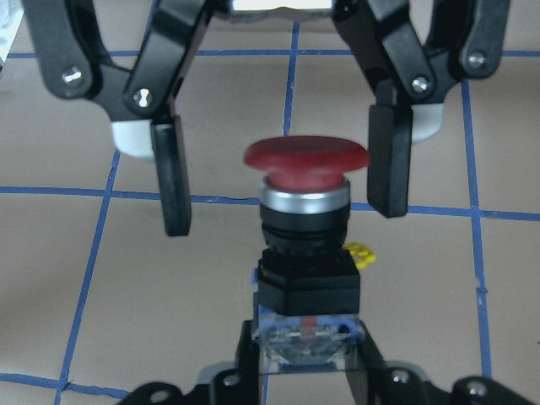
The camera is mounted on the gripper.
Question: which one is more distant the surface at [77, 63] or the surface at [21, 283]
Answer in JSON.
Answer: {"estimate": "surface at [21, 283]"}

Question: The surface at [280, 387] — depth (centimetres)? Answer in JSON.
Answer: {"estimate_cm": 10.9}

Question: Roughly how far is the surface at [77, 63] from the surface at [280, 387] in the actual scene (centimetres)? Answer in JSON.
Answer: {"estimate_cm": 10.4}

